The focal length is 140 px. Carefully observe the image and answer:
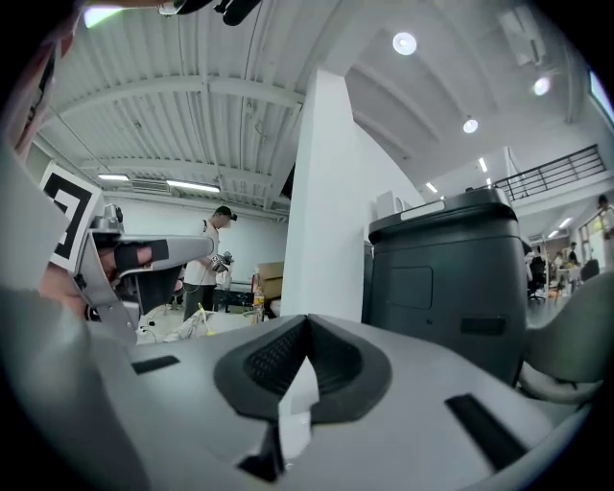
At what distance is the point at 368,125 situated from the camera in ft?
12.45

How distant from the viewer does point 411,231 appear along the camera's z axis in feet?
1.31

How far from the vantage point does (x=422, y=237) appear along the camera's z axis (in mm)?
366

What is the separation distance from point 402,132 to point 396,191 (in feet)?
12.33

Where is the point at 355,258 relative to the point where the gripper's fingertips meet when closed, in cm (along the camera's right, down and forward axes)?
(17.4, -0.1, 37.7)

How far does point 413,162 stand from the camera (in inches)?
186.53

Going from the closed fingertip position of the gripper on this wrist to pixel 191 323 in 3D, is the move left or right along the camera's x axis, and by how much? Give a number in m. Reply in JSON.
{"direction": "left", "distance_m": 0.580}

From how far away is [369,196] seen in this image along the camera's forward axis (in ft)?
6.24

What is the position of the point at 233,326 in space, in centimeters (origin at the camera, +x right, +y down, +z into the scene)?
(-45.0, 51.2, 76.4)

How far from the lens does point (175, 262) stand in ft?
0.37

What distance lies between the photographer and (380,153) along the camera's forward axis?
2.32 metres

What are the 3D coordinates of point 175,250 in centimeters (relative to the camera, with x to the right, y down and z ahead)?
(-12.7, 0.7, 11.2)

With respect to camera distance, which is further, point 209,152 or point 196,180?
point 196,180

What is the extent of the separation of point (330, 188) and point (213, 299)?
1.45 m

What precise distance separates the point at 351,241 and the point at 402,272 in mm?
198

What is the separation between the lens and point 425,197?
16.580ft

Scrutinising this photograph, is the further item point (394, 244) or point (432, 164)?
point (432, 164)

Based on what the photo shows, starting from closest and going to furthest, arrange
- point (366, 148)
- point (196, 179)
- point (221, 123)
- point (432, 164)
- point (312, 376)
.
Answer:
point (312, 376)
point (221, 123)
point (366, 148)
point (196, 179)
point (432, 164)

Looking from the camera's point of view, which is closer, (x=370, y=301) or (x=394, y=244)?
(x=394, y=244)

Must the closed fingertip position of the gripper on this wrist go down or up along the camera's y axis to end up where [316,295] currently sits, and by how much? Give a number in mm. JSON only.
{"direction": "down", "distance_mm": 100}

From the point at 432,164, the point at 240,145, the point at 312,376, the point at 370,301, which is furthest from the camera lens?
the point at 432,164

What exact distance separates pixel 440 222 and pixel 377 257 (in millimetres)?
257

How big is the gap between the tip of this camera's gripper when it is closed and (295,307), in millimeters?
329

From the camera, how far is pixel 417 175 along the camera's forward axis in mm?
4924

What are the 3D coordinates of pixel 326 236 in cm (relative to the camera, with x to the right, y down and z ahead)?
(6.2, -2.2, 45.0)

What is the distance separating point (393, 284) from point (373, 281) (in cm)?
9.3

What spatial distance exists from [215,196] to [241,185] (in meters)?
1.11
